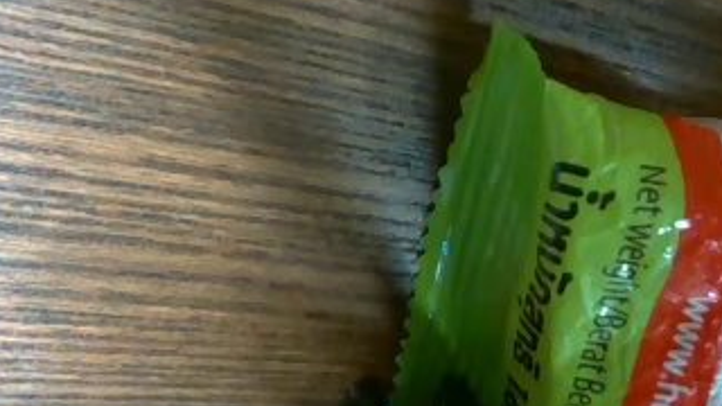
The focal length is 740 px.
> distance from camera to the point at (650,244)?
Roughly 2.8 in.
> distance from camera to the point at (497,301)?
Roughly 3.3 in.
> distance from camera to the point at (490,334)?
Roughly 3.3 in.
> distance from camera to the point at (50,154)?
Roughly 2.9 in.
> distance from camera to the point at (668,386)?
Roughly 3.0 in.
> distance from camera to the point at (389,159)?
Roughly 3.2 in.
